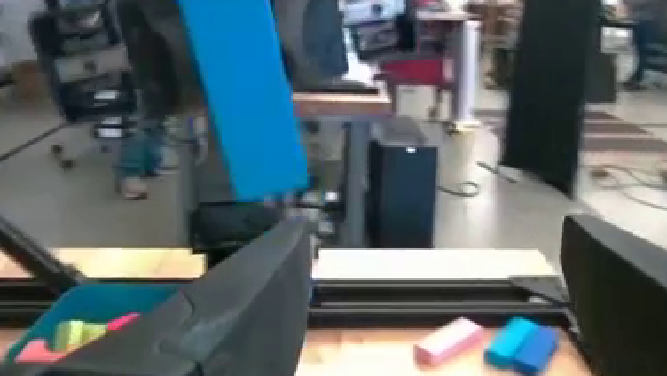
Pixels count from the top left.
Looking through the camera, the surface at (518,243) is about 272 cm away.
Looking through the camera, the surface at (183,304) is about 7 cm away.
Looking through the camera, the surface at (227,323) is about 7 cm away.
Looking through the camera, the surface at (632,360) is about 8 cm away.
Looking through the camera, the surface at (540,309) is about 63 cm away.
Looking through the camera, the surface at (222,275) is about 8 cm away.
